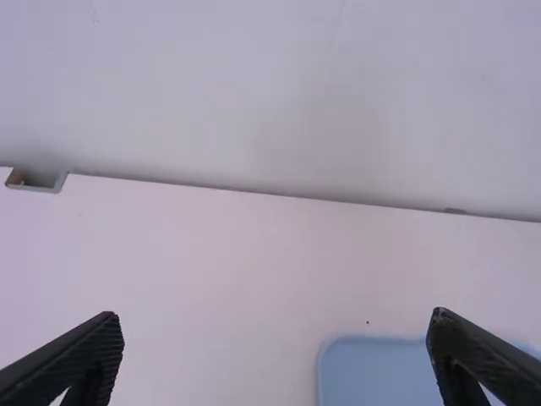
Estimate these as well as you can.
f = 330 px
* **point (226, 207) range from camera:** 17.0 in
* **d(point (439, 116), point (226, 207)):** 10.6 in
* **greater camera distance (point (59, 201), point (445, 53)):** Point (59, 201)
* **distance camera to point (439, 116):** 13.9 in
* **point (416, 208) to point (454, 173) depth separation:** 2.6 in
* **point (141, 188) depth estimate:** 16.9 in
